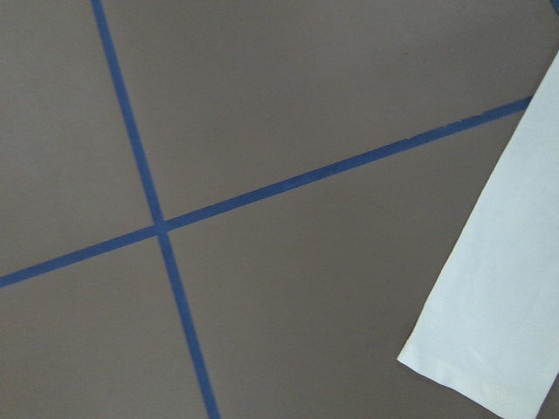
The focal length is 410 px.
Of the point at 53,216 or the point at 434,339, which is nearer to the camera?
the point at 434,339

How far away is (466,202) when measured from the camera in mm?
353

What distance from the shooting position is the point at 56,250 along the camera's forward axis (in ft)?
1.208

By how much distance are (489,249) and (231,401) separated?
0.846 feet

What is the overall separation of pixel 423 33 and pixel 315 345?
29.4cm

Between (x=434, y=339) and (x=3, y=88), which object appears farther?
(x=3, y=88)

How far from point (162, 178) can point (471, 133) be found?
27.8 centimetres

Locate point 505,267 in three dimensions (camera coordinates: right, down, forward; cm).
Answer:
(19.2, 4.8, 34.6)

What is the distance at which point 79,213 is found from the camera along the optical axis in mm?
370

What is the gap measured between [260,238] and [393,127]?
15.4 centimetres

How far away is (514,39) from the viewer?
36.3cm

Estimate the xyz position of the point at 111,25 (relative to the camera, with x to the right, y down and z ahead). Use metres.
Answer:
(-0.159, -0.176, 0.383)

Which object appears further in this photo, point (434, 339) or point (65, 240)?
point (65, 240)

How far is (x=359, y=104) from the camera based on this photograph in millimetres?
365

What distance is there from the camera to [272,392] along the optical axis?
349 mm

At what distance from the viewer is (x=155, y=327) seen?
358 millimetres

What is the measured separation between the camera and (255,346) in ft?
1.158

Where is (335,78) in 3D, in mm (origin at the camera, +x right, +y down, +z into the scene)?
(51, -120, 368)

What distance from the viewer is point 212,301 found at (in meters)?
0.358

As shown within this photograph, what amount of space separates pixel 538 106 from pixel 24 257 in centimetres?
48.0

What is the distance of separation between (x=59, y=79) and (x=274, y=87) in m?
0.203
